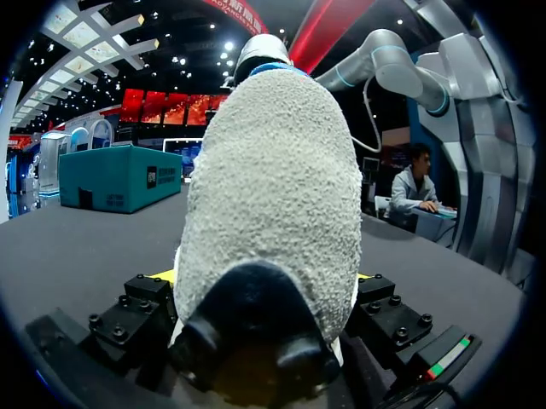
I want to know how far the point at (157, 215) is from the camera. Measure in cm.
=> Looks like 31.9 centimeters.
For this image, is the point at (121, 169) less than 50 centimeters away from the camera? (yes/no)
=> Yes.
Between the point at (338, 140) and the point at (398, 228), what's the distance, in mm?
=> It's about 412 millimeters.
